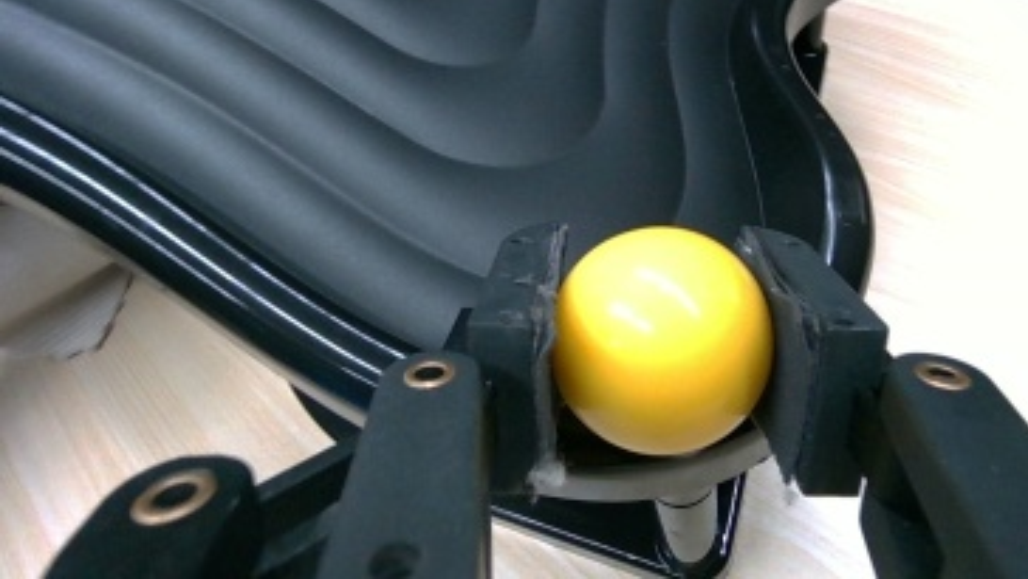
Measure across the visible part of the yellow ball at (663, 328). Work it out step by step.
True size ≈ 3.2 cm
Endpoints: (663, 227), (663, 453)
Size in pixels = 453 - 227 = 226 px
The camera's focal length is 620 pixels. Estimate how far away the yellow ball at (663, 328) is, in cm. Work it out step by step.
Depth = focal length · true size / size in pixels = 620 · 3.2 / 226 = 8.8 cm
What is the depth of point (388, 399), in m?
0.065
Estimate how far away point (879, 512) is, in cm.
7.0
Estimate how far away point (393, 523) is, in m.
0.050
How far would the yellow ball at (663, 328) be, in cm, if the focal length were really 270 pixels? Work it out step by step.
Depth = focal length · true size / size in pixels = 270 · 3.2 / 226 = 3.8 cm
